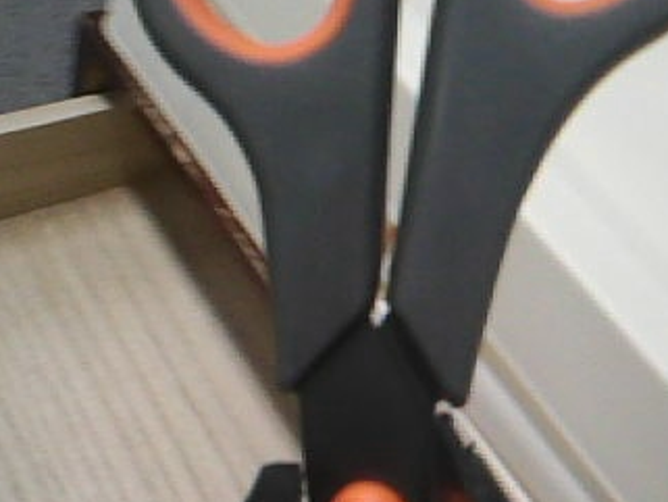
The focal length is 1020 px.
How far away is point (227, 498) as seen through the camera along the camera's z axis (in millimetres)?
375

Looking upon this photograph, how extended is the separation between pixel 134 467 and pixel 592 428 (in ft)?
0.607

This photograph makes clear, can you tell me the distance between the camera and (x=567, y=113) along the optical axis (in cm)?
11.9

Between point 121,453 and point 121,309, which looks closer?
point 121,453

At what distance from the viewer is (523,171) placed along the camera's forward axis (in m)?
0.119

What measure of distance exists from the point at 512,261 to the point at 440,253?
0.143m

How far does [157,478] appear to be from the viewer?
37.2 centimetres

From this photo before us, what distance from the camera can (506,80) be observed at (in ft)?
0.382

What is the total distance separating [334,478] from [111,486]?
0.270 metres

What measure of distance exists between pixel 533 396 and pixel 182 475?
0.526ft

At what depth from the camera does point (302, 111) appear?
0.115 metres

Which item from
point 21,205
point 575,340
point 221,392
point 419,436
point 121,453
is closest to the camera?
point 419,436

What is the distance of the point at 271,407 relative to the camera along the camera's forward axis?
406mm

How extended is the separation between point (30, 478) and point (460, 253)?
0.912 feet

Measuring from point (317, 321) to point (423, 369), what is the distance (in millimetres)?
13

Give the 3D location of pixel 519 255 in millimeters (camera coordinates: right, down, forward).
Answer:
(46, 1, 254)

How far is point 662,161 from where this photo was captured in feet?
1.192

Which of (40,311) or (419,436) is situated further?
(40,311)

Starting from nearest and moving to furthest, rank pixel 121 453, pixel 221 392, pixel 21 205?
pixel 121 453, pixel 221 392, pixel 21 205

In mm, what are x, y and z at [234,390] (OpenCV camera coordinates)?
(-39, 55, 406)

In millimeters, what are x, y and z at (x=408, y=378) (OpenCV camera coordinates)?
(9, 15, 117)

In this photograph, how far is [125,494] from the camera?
36.4 cm

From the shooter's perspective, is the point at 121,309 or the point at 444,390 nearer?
the point at 444,390
